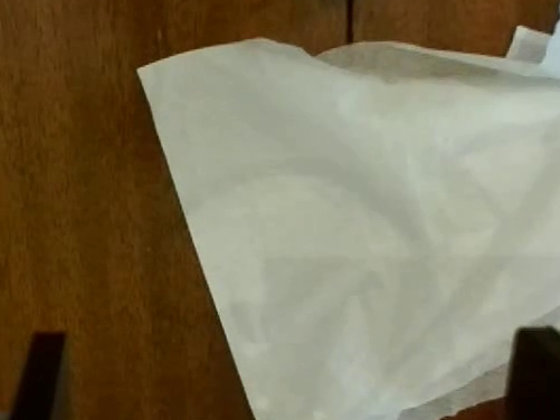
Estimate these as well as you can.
(1) How far is the spot at pixel column 244, row 372 from where the picture was taken?
Solution: 35.8 cm
(2) Is distance camera to the spot at pixel column 49, row 393 smaller than 6.5 cm?
Solution: No
(3) Please report the distance between the lens and the spot at pixel column 214, row 312.
Solution: 35.5 cm
(4) Could you estimate how far the spot at pixel column 205, row 43 is from the camera?
Solution: 32.4 cm
(5) What distance is the spot at pixel column 237, row 41 from the camera at?
Solution: 32.5 cm
(6) How much distance lies between the spot at pixel column 237, row 41 and the spot at pixel column 453, row 298, point to point?
Solution: 13.8 cm
